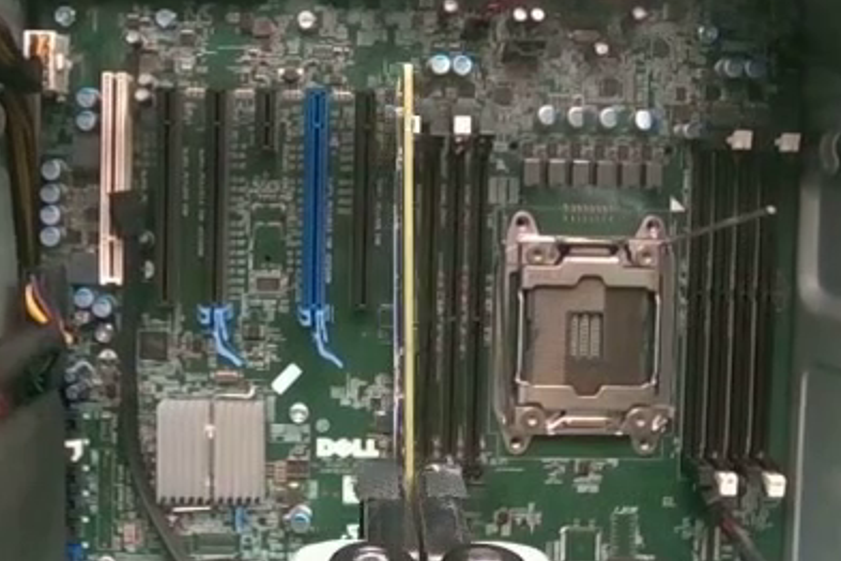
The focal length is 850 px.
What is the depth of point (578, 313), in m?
0.358
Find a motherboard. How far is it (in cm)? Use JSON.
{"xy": [593, 200], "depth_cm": 35.9}
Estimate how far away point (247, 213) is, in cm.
35.5
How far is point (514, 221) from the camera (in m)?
0.355
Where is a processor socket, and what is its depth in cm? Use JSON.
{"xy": [585, 302], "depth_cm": 35.7}
